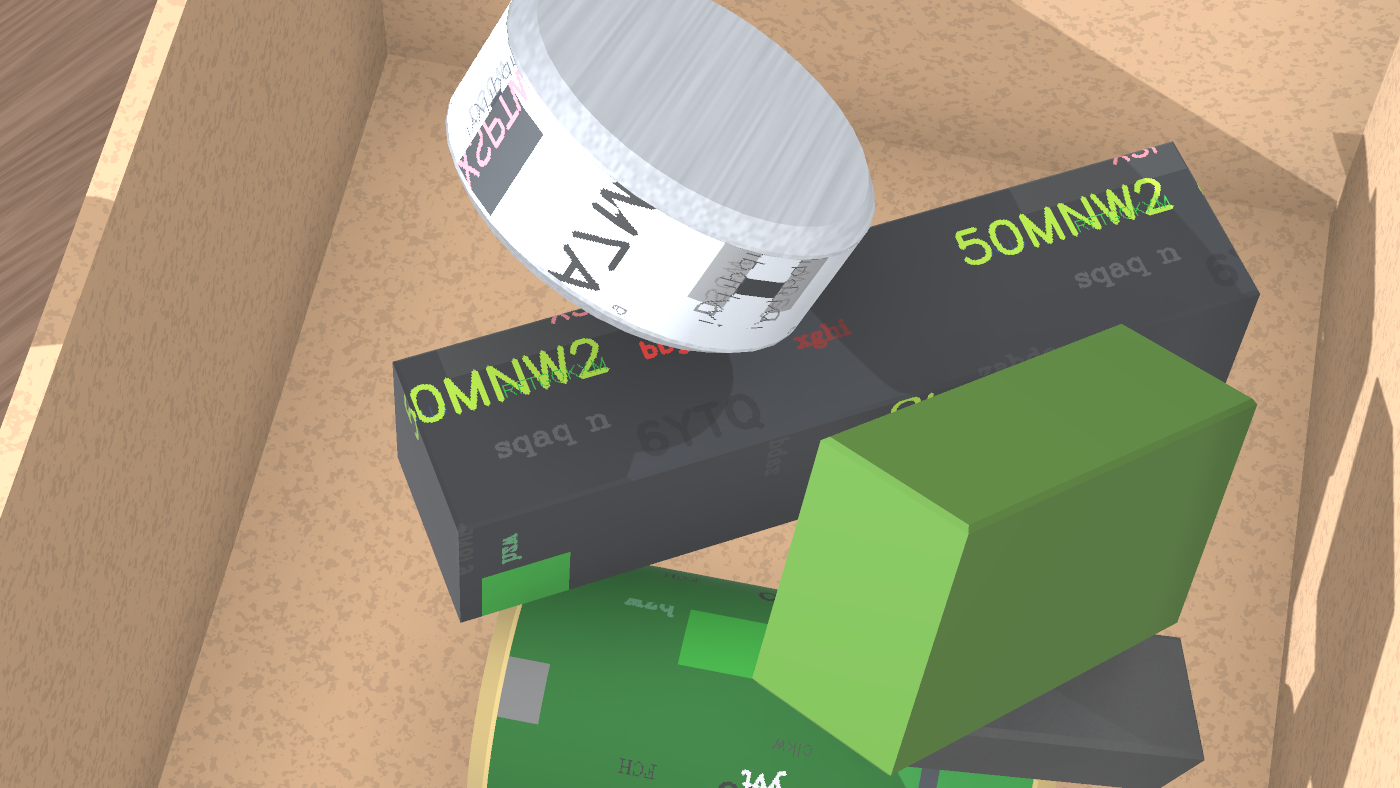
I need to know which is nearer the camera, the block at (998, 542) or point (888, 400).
block at (998, 542)
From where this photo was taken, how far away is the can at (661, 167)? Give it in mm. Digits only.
561
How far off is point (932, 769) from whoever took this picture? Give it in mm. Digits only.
613
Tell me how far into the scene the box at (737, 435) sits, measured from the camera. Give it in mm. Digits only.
606
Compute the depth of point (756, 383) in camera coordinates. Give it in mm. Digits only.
613
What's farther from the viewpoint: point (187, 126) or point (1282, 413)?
point (1282, 413)
